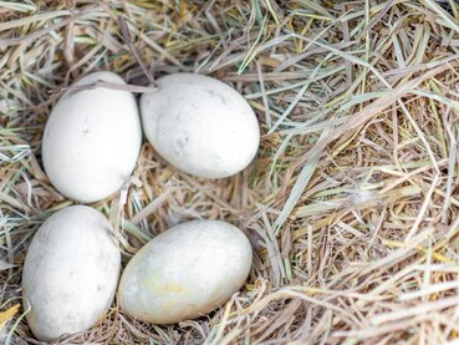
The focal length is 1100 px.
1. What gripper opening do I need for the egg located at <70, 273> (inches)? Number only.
2.0
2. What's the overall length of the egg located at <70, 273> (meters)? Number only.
0.076
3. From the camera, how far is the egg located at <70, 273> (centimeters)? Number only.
59.8
